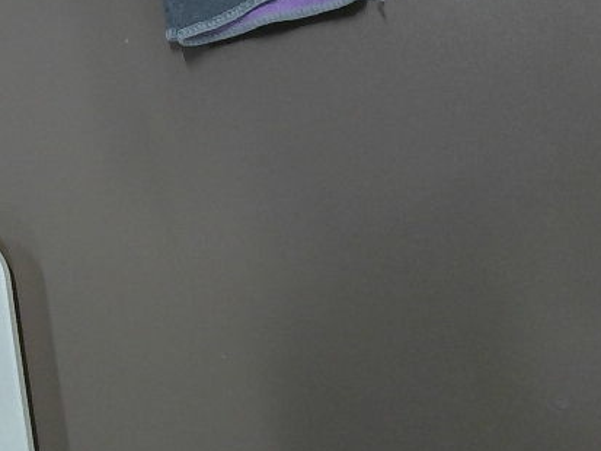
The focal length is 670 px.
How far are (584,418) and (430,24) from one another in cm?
20.2

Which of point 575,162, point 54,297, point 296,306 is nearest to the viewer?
point 575,162

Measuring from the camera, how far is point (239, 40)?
0.368 m

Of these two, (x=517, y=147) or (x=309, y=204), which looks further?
(x=309, y=204)

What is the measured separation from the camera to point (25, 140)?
15.63 inches

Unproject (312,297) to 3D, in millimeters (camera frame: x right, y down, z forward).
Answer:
(6, 37, 352)

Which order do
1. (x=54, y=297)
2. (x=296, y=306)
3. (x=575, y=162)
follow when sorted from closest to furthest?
1. (x=575, y=162)
2. (x=296, y=306)
3. (x=54, y=297)

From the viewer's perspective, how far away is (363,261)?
34.7 cm

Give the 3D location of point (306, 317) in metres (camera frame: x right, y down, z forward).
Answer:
(0.003, 0.048, 0.353)

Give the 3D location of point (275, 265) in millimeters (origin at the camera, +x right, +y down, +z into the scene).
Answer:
(-13, 21, 358)

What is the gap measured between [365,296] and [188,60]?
16.3 cm

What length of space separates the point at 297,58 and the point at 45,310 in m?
0.206

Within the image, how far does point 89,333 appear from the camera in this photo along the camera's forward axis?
1.251ft

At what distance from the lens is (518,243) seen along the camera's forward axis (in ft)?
1.084

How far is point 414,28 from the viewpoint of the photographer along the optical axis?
0.346 metres

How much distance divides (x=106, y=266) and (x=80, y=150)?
0.071m

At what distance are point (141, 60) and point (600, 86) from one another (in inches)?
9.43

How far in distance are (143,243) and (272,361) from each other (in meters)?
0.098

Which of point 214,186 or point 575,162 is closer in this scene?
point 575,162

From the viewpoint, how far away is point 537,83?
33.1 cm

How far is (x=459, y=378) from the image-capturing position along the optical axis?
1.096 ft

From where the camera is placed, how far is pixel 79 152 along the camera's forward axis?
38.8 centimetres

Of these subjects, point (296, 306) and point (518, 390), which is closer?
point (518, 390)
